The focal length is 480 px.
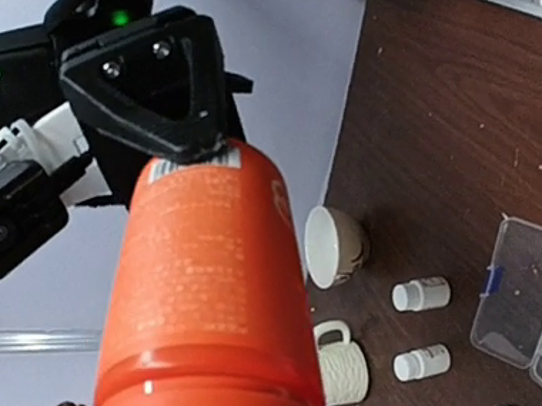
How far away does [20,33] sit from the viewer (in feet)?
0.86

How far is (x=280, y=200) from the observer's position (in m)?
0.14

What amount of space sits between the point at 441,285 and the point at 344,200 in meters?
0.28

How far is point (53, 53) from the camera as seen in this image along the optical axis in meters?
0.26

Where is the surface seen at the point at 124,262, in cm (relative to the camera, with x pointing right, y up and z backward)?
(-3.7, -1.5, -11.7)

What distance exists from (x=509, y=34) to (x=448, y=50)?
9.5cm

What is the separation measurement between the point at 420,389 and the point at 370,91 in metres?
0.41

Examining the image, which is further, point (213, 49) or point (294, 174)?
point (294, 174)

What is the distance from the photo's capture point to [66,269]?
2.704 ft

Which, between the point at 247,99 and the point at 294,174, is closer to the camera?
the point at 247,99

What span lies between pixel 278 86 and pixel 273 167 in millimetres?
626

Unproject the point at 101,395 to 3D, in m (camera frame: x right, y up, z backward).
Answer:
(-0.033, -0.038, -0.086)

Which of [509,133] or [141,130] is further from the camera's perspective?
[509,133]

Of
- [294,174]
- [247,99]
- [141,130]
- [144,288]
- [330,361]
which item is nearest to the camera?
[144,288]

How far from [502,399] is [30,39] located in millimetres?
504

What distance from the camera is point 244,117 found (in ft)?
2.51

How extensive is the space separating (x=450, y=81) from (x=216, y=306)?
0.47 metres

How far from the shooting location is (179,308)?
0.09 meters

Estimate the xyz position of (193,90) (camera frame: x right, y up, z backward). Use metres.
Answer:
(-0.026, 0.038, -0.157)

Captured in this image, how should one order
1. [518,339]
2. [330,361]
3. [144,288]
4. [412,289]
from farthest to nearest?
[330,361]
[412,289]
[518,339]
[144,288]

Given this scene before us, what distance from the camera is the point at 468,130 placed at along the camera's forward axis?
46.3 centimetres

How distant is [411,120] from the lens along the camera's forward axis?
22.08 inches

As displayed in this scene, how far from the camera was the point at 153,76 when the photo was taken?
0.18 meters
